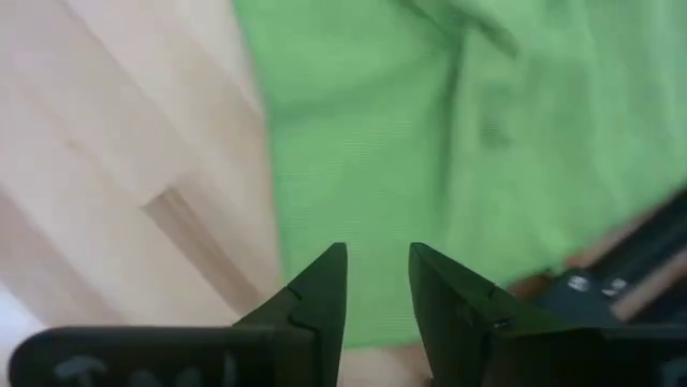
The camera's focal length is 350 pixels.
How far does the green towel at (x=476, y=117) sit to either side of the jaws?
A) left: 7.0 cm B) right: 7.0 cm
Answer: B) right: 7.0 cm
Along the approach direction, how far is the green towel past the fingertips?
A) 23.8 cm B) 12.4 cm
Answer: B) 12.4 cm
